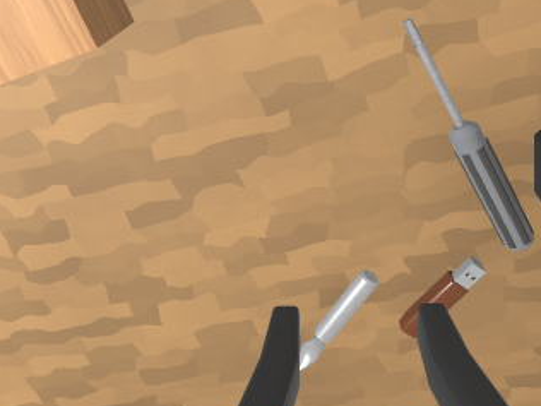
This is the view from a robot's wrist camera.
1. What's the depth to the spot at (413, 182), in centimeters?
24.2 cm
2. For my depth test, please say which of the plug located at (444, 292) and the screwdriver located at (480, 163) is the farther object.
the plug
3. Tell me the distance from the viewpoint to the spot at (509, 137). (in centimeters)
22.9 cm
